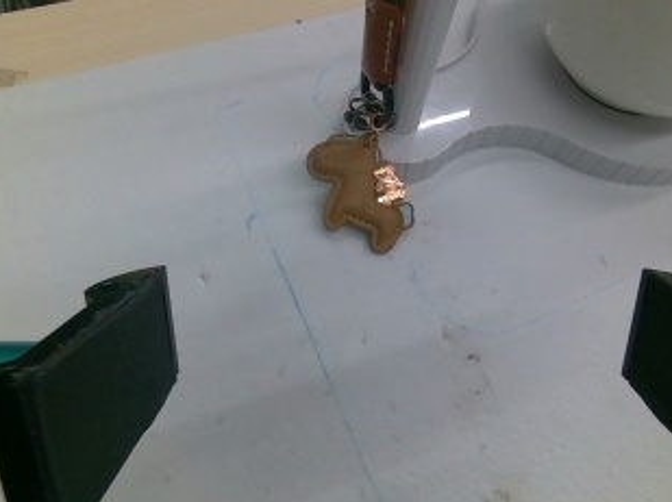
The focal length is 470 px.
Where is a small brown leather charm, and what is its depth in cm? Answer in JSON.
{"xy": [366, 203], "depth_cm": 21.4}
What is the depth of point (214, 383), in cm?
18.8
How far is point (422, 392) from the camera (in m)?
0.194
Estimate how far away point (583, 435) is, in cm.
19.3
